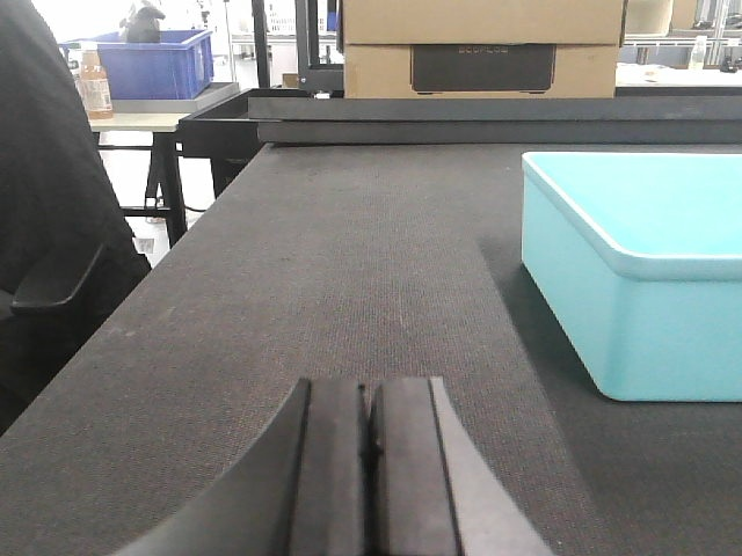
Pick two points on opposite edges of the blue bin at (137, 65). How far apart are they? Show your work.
Real size ≈ 14.3 cm
Edge pixels: (137, 43), (137, 99)
Size in pixels = 99 - 43 = 56 px
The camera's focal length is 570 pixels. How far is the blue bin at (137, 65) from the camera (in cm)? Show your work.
Distance from the camera = focal length · real size / size in pixels = 570 · 14.3 / 56 = 145.6 cm
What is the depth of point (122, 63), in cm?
154.4
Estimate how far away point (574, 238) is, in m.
0.379
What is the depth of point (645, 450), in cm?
30.9
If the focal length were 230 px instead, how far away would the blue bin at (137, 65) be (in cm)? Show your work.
Distance from the camera = focal length · real size / size in pixels = 230 · 14.3 / 56 = 58.7 cm
